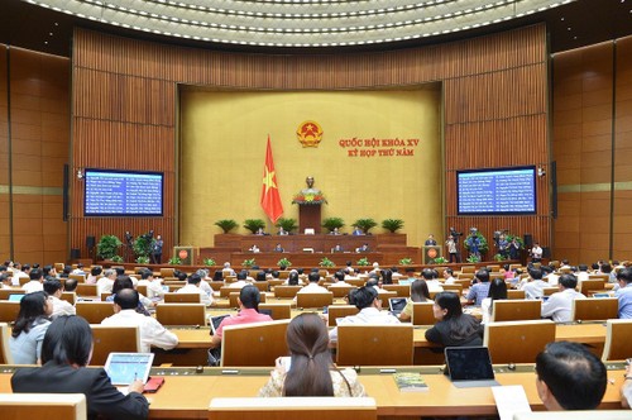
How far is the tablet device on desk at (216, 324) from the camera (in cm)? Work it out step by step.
Edges: (228, 314), (210, 334)
Physical size ≈ 18.2 cm
Size in the image = √((228 - 210)² + (334 - 314)²) = 27 px
Focal length ≈ 510 px
Distance from the camera = focal length × physical size / size in the image = 510 × 18.2 / 27 = 343.8 cm
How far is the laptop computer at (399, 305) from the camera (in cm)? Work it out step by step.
Edges: (388, 303), (406, 303)
Physical size ≈ 17.3 cm
Size in the image = 406 - 388 = 18 px
Distance from the camera = focal length × physical size / size in the image = 510 × 17.3 / 18 = 490.2 cm
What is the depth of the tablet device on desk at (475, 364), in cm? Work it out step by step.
Edges: (444, 369), (493, 369)
Physical size ≈ 22.9 cm
Size in the image = 493 - 444 = 49 px
Distance from the camera = focal length × physical size / size in the image = 510 × 22.9 / 49 = 238.3 cm
